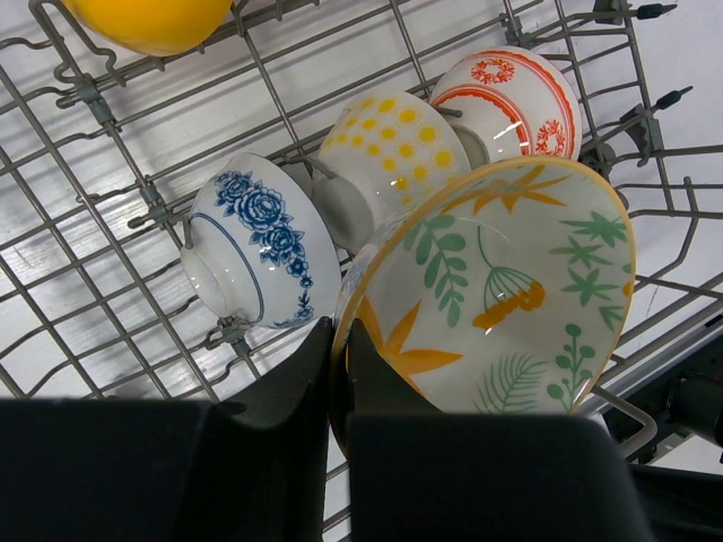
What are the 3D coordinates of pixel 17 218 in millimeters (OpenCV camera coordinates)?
(-236, -38, 301)

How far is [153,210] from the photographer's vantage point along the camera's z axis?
301 mm

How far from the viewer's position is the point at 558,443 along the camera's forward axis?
0.03m

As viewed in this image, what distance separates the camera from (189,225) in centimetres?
25.9

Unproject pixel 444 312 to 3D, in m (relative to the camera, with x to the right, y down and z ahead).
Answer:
(0.036, 0.016, 0.189)

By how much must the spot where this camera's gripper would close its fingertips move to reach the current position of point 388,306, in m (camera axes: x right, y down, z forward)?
(0.017, -0.005, 0.025)

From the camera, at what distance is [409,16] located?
332mm

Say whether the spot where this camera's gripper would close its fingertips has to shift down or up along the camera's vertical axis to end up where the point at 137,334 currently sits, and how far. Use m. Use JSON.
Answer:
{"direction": "down", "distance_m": 0.029}

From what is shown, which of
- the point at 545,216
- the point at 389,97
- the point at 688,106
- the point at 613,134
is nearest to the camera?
the point at 545,216

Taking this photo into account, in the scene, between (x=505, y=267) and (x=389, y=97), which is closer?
(x=505, y=267)

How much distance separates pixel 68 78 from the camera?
10.27 inches

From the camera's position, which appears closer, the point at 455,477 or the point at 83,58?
the point at 455,477

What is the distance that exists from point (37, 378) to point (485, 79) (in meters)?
0.38

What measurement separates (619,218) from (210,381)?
1.022 feet

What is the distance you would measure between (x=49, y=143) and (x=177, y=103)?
0.09 m

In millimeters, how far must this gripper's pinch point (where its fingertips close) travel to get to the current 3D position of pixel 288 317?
120

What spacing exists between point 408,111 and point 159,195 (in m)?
0.18

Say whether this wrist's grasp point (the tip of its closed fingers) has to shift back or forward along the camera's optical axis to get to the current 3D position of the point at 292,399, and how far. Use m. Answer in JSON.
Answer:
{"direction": "back", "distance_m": 0.069}

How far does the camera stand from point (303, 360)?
4.04 inches

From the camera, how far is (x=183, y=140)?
31.2 cm

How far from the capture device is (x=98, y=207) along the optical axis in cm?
31.0

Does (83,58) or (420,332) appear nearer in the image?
(420,332)

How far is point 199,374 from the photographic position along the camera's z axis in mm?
325

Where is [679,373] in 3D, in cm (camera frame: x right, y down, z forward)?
(35.9, 11.2, 49.1)

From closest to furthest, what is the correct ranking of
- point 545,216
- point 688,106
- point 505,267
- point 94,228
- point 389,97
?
point 545,216 < point 505,267 < point 389,97 < point 94,228 < point 688,106

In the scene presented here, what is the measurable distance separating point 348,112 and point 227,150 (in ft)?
0.33

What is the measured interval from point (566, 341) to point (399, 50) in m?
0.26
